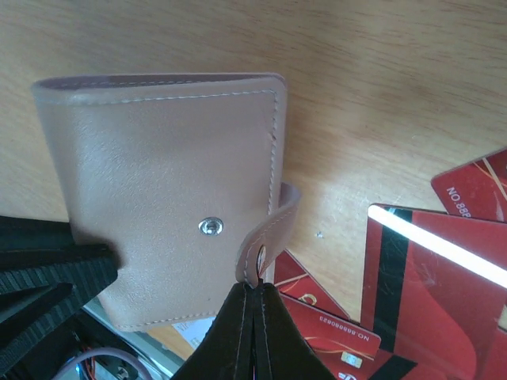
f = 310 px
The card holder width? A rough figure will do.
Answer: 7 centimeters
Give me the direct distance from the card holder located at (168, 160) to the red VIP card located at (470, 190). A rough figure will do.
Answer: 11 centimeters
